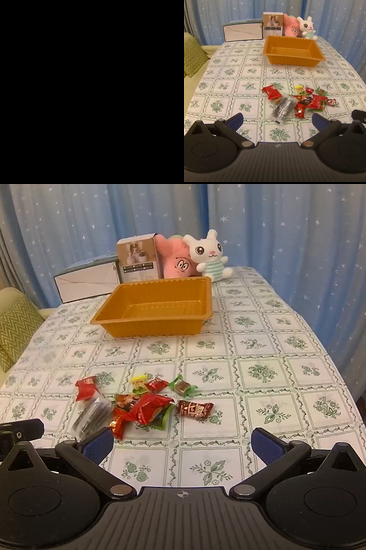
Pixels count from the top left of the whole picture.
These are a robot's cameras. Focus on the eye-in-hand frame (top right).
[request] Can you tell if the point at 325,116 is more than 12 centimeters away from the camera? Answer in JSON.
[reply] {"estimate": true}
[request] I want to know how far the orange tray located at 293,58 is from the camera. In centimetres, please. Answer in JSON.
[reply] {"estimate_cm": 40.2}
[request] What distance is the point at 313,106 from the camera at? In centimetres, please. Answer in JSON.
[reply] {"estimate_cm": 27.3}
